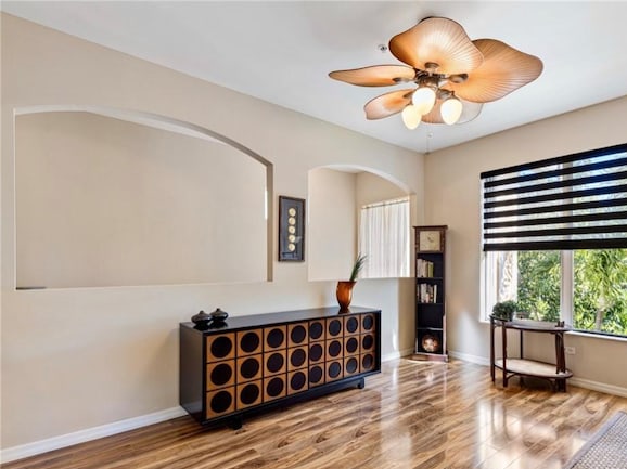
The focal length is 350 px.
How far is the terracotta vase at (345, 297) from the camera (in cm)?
359.6
